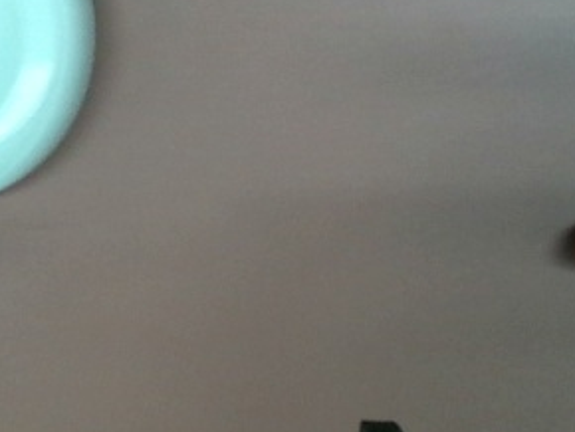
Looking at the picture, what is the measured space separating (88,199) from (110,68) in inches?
3.09

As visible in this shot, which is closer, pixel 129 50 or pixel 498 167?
pixel 129 50

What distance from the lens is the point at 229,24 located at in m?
0.430

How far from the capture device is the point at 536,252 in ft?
1.617

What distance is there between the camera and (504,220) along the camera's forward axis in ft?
1.589

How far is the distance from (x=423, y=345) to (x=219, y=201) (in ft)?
0.519

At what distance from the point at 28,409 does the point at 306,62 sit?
27.5cm

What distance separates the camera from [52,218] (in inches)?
17.49

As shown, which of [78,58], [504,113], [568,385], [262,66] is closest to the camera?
[78,58]

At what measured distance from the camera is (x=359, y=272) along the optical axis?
48.0 centimetres

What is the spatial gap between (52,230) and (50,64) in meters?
0.100

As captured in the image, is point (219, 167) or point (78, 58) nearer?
point (78, 58)

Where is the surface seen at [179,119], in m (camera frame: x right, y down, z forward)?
(-0.063, -0.056, 0.440)

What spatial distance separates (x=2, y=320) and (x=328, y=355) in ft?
0.664

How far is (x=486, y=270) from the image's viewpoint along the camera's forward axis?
0.491m

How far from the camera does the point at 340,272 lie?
1.569ft

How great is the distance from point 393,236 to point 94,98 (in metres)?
0.197

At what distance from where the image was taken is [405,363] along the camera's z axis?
1.640ft

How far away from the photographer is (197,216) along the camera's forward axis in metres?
0.457

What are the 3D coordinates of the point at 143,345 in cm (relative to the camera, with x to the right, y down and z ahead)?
(-8.9, 8.0, 47.3)

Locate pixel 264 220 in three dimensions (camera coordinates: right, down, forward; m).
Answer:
(-0.015, 0.003, 0.463)

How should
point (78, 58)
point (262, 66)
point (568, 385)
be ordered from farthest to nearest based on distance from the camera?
1. point (568, 385)
2. point (262, 66)
3. point (78, 58)
